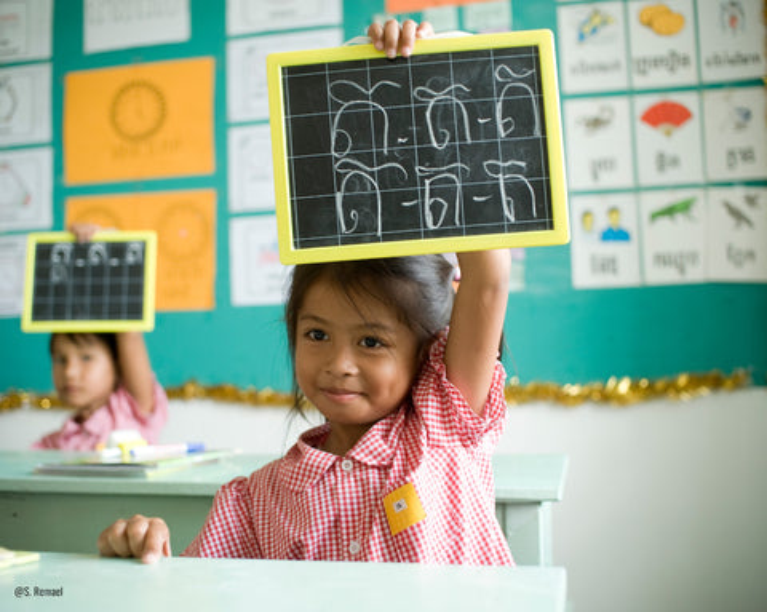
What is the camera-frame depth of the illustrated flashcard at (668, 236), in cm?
223.8
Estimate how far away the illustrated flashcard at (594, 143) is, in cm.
232.2
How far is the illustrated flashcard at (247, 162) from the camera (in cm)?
269.1
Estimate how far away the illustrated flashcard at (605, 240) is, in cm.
230.5
